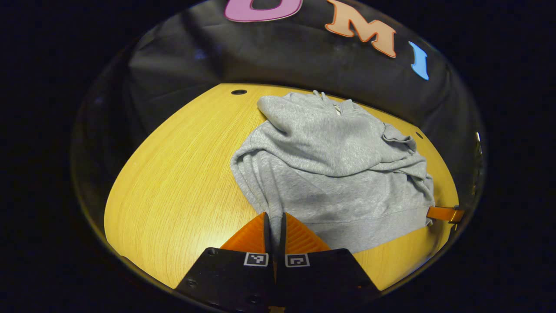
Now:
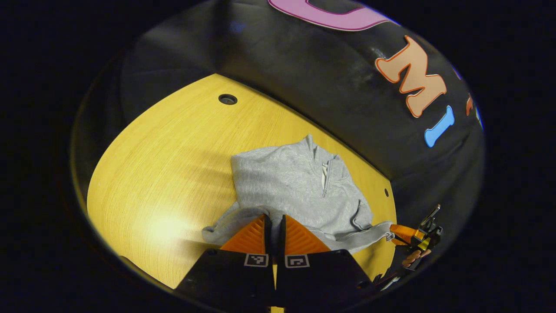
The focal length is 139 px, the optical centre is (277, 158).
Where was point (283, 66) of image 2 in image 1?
[269, 57]
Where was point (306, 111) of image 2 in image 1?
[305, 82]
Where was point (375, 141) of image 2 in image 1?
[374, 88]
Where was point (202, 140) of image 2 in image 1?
[232, 111]
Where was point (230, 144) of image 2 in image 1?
[253, 108]
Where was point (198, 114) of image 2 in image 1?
[223, 101]
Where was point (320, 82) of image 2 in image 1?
[301, 57]
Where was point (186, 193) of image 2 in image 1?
[225, 136]
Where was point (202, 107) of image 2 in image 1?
[224, 98]
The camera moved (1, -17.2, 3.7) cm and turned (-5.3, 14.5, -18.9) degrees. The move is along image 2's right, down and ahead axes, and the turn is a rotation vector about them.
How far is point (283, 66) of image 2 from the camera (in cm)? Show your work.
Same point in image 1: (269, 57)
Lens distortion: too large to triangulate
Depth by eye ~ 29.6 cm
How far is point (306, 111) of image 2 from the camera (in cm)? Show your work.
Same point in image 1: (305, 82)
Lens distortion: too large to triangulate
Depth by eye ~ 41.6 cm
